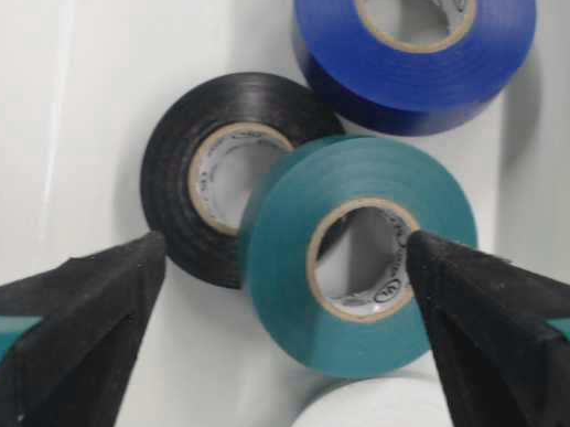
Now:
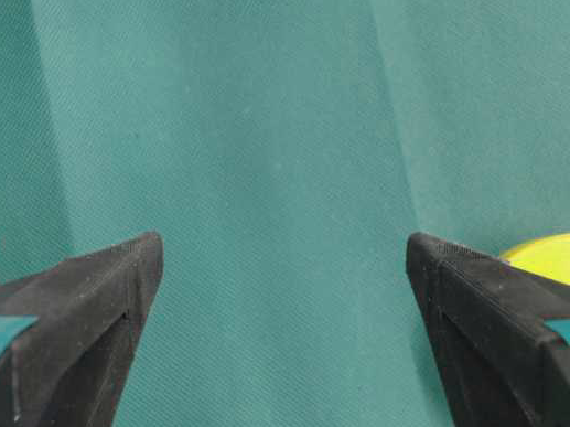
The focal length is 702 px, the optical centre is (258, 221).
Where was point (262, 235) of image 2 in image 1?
out of view
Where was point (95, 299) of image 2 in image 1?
on the gripper
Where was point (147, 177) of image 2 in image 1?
out of view
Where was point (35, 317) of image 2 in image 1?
on the gripper
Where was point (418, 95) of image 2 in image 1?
out of view
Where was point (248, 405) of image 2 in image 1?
out of view
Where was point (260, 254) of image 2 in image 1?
out of view
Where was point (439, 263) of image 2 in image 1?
on the gripper
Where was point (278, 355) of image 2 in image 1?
out of view
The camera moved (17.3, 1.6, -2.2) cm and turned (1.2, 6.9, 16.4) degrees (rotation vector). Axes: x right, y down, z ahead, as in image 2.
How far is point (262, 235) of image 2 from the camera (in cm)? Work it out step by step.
Match in image 1: out of view, so can't triangulate
Depth by eye ≈ 24.2 cm
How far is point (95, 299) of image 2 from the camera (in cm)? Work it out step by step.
Match in image 1: it moves with the camera, so can't triangulate
Depth by eye ≈ 12.4 cm
